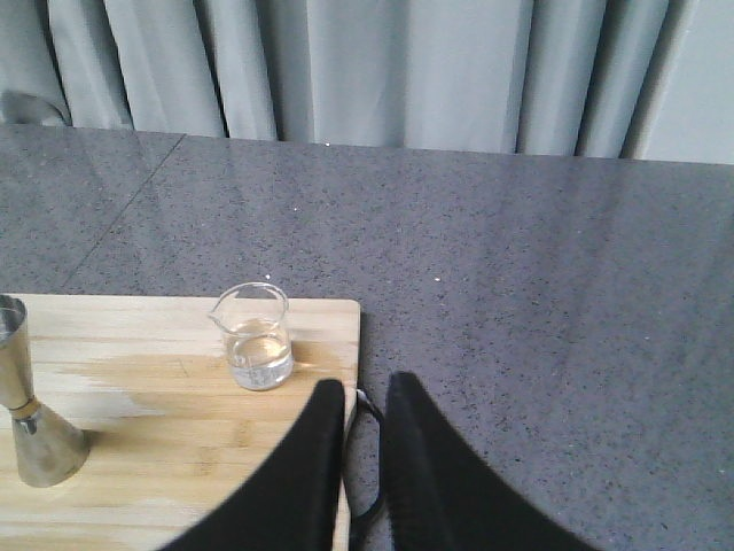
[INFO] the jigger near column 52, row 448 left/right of gripper: left
[INFO] the jigger near column 52, row 448 above/below tool axis (wrist cam) (cm; count down as positive): 15
[INFO] the jigger near column 52, row 448 offset from fingertips along pointing direction (cm): 18
